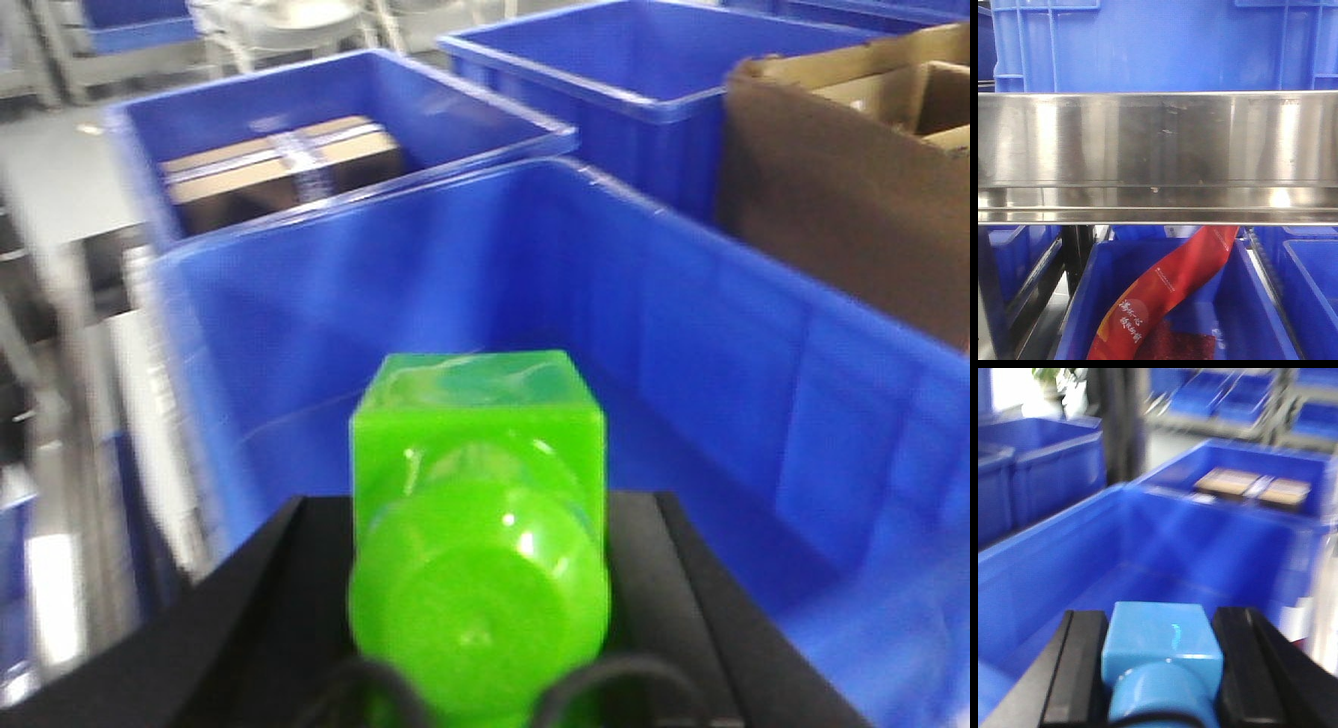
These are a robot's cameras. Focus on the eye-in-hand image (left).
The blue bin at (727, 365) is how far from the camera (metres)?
0.473 metres
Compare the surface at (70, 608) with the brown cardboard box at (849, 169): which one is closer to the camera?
The surface at (70, 608)
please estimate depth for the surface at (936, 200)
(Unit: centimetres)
50.4 centimetres
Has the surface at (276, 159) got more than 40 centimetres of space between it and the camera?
Yes
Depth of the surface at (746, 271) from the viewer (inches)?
17.3 inches
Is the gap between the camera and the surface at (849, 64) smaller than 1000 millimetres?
Yes
